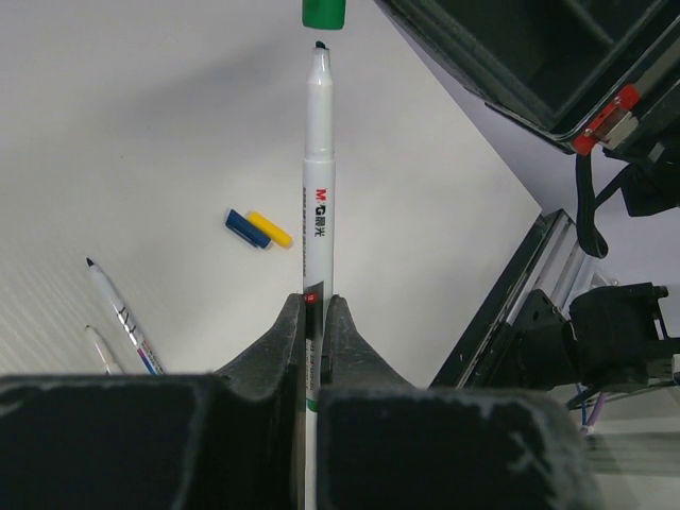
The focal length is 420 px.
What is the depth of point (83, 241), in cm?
28.5
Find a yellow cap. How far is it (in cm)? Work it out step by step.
Location: (256, 218)
Edge pixels: (249, 213), (290, 245)
Span in pixels = sqrt((290 - 249)^2 + (245 - 213)^2) = 52 px
True span: about 4.4 cm
Distance from the camera = focal length * true span / span in pixels = 420 * 4.4 / 52 = 35.5 cm
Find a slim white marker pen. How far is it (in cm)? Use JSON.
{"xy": [109, 366], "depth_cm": 26.3}
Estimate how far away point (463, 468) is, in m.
0.03
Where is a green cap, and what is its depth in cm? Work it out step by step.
Location: (322, 15)
Edge pixels: (303, 14), (344, 14)
Span in pixels = 344 - 303 = 41 px
True span: about 1.1 cm
Distance from the camera = focal length * true span / span in pixels = 420 * 1.1 / 41 = 11.3 cm
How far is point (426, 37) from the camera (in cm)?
11.3
